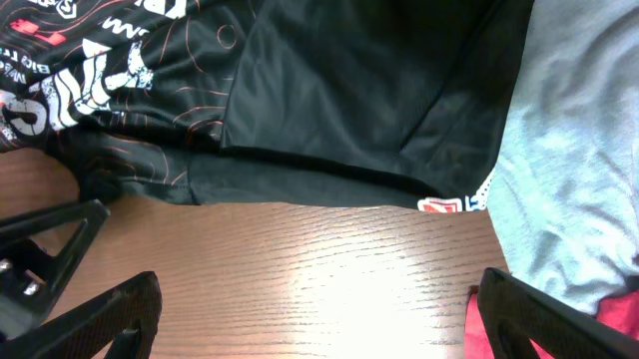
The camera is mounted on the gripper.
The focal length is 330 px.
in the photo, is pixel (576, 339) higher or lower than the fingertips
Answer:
lower
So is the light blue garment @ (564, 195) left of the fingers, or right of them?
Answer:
right
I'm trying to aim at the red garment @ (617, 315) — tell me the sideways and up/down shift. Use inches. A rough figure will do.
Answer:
right: 6, then down: 3
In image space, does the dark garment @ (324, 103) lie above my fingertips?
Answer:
yes
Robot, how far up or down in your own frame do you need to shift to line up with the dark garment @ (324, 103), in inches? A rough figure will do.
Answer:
up: 1
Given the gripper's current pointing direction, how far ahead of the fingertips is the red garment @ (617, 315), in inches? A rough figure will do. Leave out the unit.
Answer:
2
